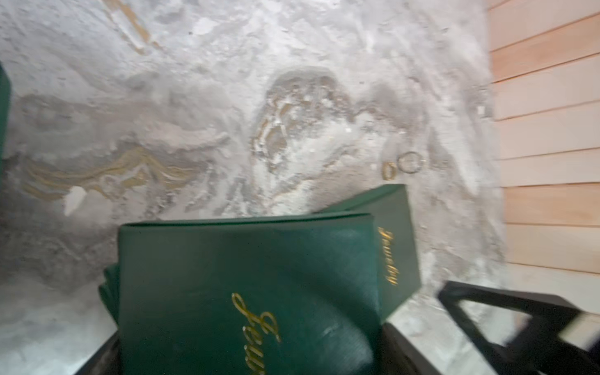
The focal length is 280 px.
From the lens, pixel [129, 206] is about 0.126 meters away.
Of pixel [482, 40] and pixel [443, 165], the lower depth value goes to pixel [443, 165].
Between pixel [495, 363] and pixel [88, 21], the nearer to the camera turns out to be pixel [88, 21].
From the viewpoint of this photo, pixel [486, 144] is 0.493 meters away.
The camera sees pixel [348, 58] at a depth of 0.254 meters.
